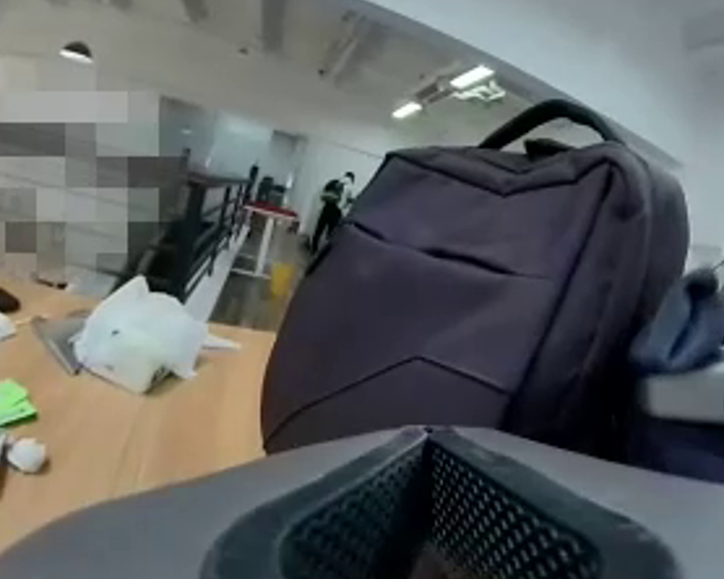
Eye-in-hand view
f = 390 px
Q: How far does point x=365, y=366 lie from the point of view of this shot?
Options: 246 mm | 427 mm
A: 246 mm
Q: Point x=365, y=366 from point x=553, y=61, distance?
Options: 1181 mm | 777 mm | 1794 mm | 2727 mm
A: 2727 mm
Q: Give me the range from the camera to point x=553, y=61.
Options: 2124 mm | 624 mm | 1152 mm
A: 2124 mm
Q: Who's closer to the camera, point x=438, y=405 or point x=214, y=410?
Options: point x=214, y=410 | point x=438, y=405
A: point x=438, y=405
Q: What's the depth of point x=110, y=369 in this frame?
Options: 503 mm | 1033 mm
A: 503 mm
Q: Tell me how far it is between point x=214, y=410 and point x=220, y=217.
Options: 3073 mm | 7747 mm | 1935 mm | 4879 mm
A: 3073 mm
